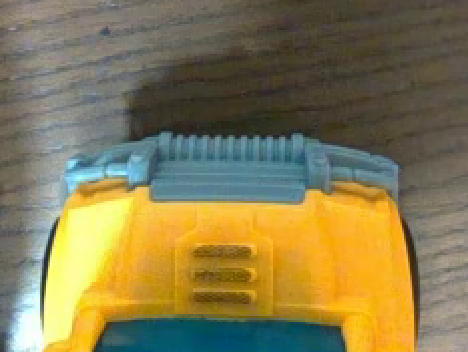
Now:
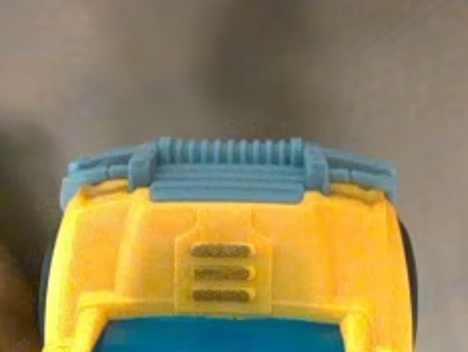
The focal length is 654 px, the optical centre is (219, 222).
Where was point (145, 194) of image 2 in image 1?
moved
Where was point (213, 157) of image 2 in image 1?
moved
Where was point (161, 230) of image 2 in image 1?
moved
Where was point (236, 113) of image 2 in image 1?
out of view
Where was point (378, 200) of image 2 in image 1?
moved
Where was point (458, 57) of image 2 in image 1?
out of view
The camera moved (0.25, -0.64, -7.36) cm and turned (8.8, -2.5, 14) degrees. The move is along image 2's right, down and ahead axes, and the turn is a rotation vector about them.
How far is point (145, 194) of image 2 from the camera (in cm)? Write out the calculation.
Match in image 1: it moved, so can't triangulate
Depth ≈ 9.3 cm
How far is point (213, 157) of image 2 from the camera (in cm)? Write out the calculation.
Match in image 1: it moved, so can't triangulate
Depth ≈ 9.8 cm
